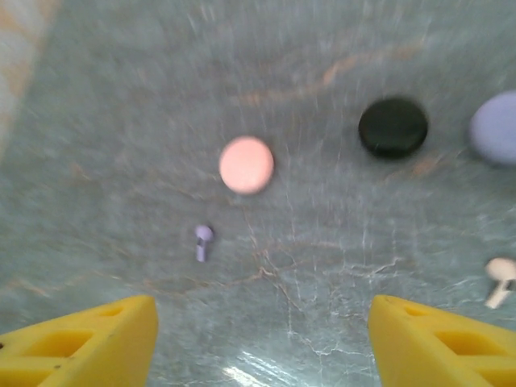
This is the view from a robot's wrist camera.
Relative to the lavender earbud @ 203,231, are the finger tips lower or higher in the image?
The finger tips are lower in the image.
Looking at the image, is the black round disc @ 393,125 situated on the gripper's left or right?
Hmm, right.
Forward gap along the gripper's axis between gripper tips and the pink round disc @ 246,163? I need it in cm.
Around 18.5 centimetres forward.
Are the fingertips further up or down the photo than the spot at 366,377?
The fingertips are further up in the photo.
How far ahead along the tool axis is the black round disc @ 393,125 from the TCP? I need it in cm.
Roughly 16.0 centimetres.
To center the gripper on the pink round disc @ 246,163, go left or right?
Left!
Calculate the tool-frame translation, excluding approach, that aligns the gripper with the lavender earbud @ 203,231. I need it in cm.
The gripper should go 5.2 centimetres left and 8.5 centimetres down.
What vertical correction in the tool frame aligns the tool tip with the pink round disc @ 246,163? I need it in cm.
Go 2.5 centimetres down.
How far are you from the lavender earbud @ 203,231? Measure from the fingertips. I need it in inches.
Something like 7.8 inches.
